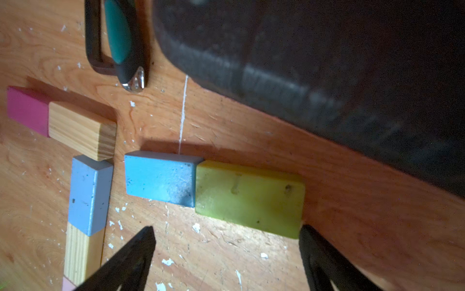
To get my fingers lined up with the blue block located at (x=91, y=173), which way and how far do I move sideways?
=> Left by 11.1 cm
To get my fingers lined up with the wood block located at (x=86, y=131), which way and how far do I move sideways?
=> Left by 11.2 cm
To get my fingers lined up with the small lime-green wooden block located at (x=252, y=197), which way and how far do I move sideways?
=> Right by 1.3 cm
To get my fingers lined up with the red block located at (x=34, y=104), which way and how far do I move sideways?
=> Left by 17.1 cm
How far ahead, along the approach direction, is the small lime-green wooden block located at (x=252, y=197) from the gripper fingers?
=> Roughly 0.7 cm
What forward distance along the approach axis separates the fingertips from the blue block located at (x=91, y=173)?
=> Roughly 4.3 cm
Robot, how far forward along the gripper's pointing direction is the wood block located at (x=86, y=131) from your fingertips?
=> Roughly 5.4 cm
What distance separates the red block located at (x=34, y=104) from the camera?
=> Roughly 14.2 cm
